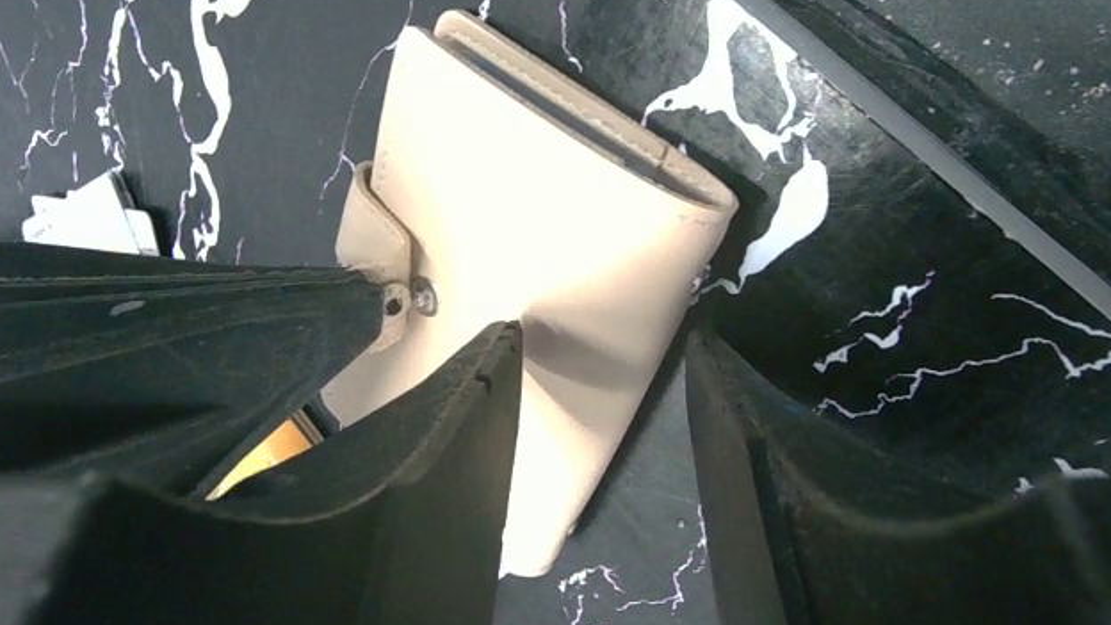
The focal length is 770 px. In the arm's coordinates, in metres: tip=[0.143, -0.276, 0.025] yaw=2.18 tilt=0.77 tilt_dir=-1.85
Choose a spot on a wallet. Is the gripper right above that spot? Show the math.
Wallet: pixel (535, 218)
Where the gripper would land: (600, 344)
Gap right in the picture ≈ -0.012 m
Gap up in the picture ≈ 0.024 m
Picture right, in the arm's axes = (cos(yaw), sin(yaw)) = (cos(2.18), sin(2.18)) = (-0.572, 0.820)
Picture up, in the arm's axes = (-sin(yaw), cos(yaw)) = (-0.820, -0.572)
Move = gap right × picture right + gap up × picture up = -0.012 × (-0.572, 0.820) + 0.024 × (-0.820, -0.572) = (-0.013, -0.024) m
New position = tip + move = (0.143, -0.276) + (-0.013, -0.024) = (0.130, -0.300) m
Length of the move = √((-0.013)² + (-0.024)²) = 0.027 m
Lined up (within 0.02 m)? 0.027 ≥ 0.02, so no
